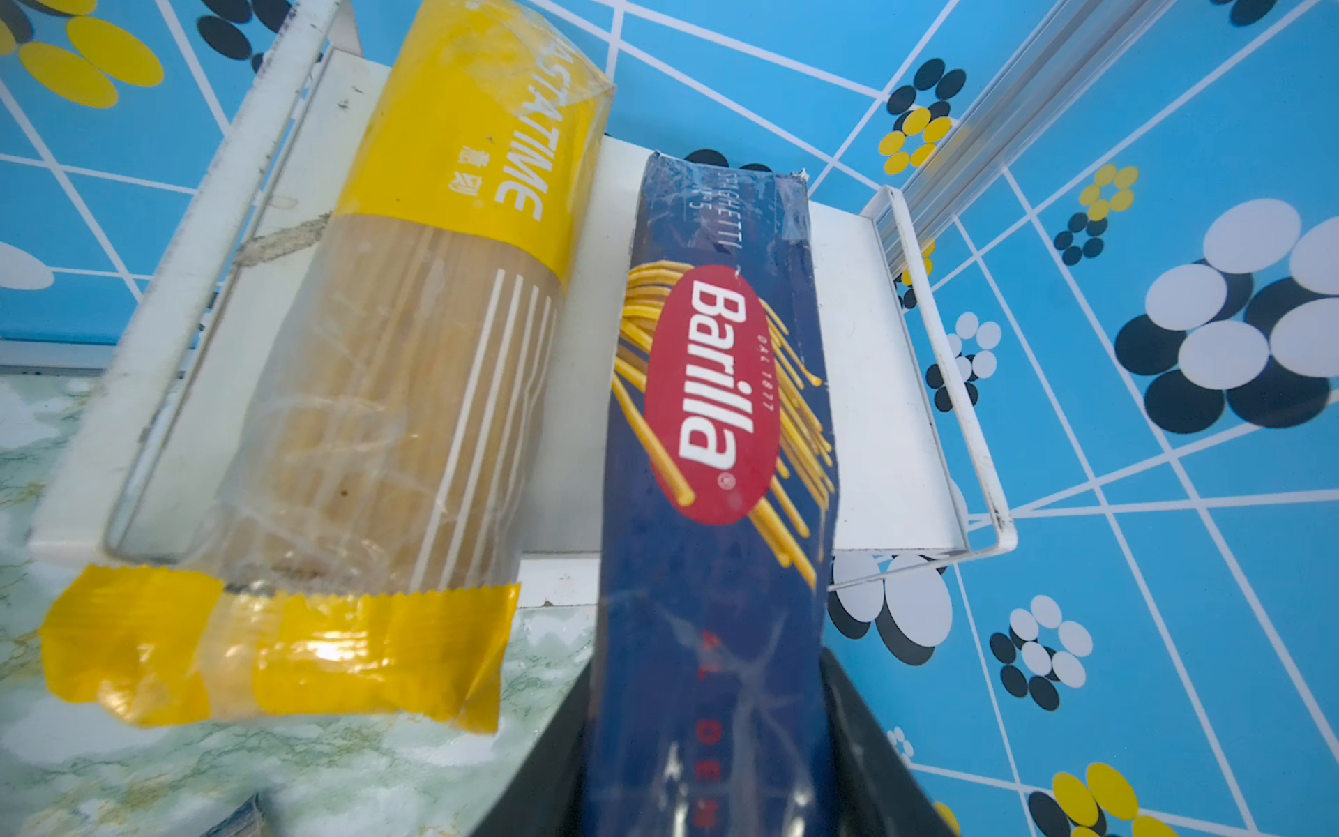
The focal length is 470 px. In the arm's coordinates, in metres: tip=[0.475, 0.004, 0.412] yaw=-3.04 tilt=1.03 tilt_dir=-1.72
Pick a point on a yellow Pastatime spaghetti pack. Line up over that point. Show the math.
Yellow Pastatime spaghetti pack: at (405, 363)
Where the gripper would land: (702, 673)
Error right in the picture: about -0.074 m
Error up in the picture: about 0.068 m
Picture right, in the arm's axes = (cos(yaw), sin(yaw)) = (cos(-3.04), sin(-3.04)) = (-0.995, -0.101)
Picture up, in the arm's axes = (-sin(yaw), cos(yaw)) = (0.101, -0.995)
Move = error right * picture right + error up * picture up = -0.074 * (-0.995, -0.101) + 0.068 * (0.101, -0.995) = (0.080, -0.060) m
Goal = tip + move = (0.475, 0.004) + (0.080, -0.060) = (0.555, -0.056) m
Length of the move = sqrt(0.080^2 + (-0.060)^2) = 0.100 m
Already lined up (within 0.02 m)? 0.100 >= 0.02, so no
